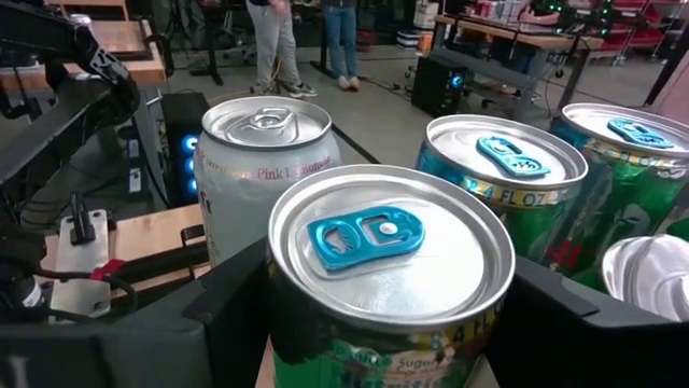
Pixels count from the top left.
If a person has spotted the green can near (501, 157), is looking rightward in the picture the right advice for finding the silver can near (266, 140)? no
Seen from the camera, is the motion right or left when the hand shifts sideways from where the green can near (501, 157) is to where the silver can near (266, 140) is? left
